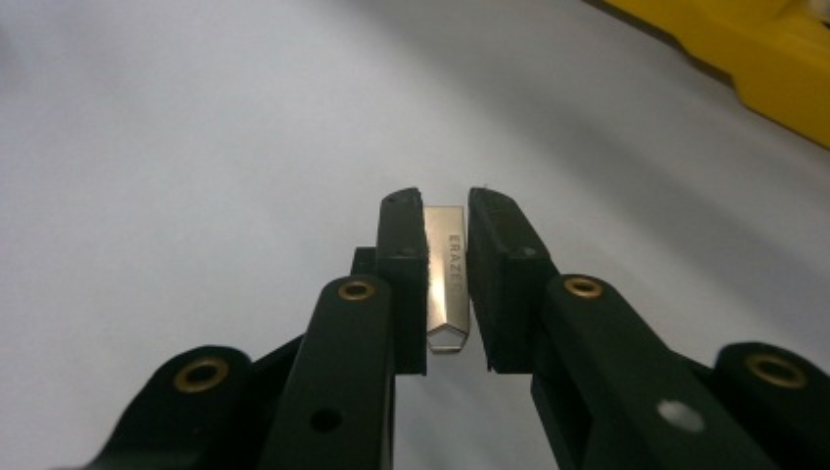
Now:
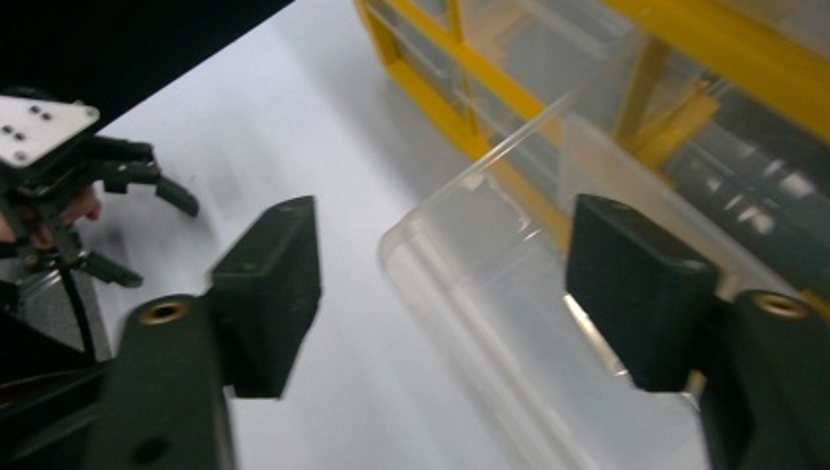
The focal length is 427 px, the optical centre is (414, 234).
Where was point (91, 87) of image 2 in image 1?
out of view
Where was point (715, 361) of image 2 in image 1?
on the gripper
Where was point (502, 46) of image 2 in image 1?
out of view
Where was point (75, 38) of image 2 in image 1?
out of view
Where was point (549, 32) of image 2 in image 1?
out of view
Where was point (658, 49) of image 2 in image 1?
out of view
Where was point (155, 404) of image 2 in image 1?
on the gripper
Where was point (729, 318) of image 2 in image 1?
on the gripper
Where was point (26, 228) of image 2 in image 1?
out of view
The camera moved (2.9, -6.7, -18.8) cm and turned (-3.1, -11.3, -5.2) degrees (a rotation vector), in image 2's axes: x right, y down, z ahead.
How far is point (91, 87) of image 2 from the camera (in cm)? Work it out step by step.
Match in image 1: out of view, so can't triangulate
Depth ≈ 65.3 cm
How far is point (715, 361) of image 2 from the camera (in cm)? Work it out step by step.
Match in image 1: it moves with the camera, so can't triangulate
Depth ≈ 7.2 cm
